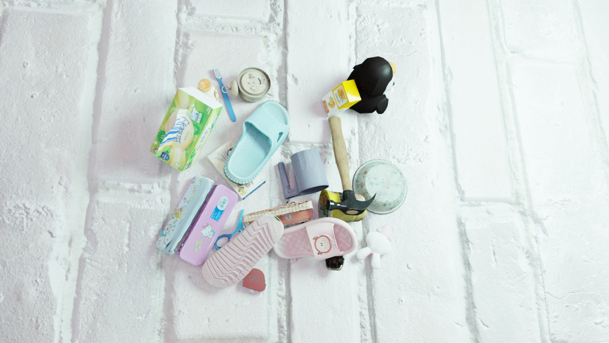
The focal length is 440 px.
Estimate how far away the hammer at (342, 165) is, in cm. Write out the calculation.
Edges: (336, 115), (331, 211)
Physical size across the line of sight ≈ 25.4 cm
Size in the image = sqrt((336 - 331)^2 + (211 - 115)^2) = 96 px
Distance from the camera = focal length * physical size / size in the image = 440 * 25.4 / 96 = 116.4 cm
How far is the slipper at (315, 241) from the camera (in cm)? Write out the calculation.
Edges: (273, 249), (354, 231)
Physical size across the line of sight ≈ 20.9 cm
Size in the image = sqrt((354 - 273)^2 + (249 - 231)^2) = 83 px
Distance from the camera = focal length * physical size / size in the image = 440 * 20.9 / 83 = 110.8 cm
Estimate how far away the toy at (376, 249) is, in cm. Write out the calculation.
Edges: (392, 228), (370, 265)
Physical size across the line of sight ≈ 11.2 cm
Size in the image = sqrt((392 - 370)^2 + (265 - 228)^2) = 43 px
Distance from the camera = focal length * physical size / size in the image = 440 * 11.2 / 43 = 114.6 cm
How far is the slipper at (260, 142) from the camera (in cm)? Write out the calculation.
Edges: (283, 106), (228, 178)
Physical size across the line of sight ≈ 24.2 cm
Size in the image = sqrt((283 - 228)^2 + (178 - 106)^2) = 91 px
Distance from the camera = focal length * physical size / size in the image = 440 * 24.2 / 91 = 117.0 cm
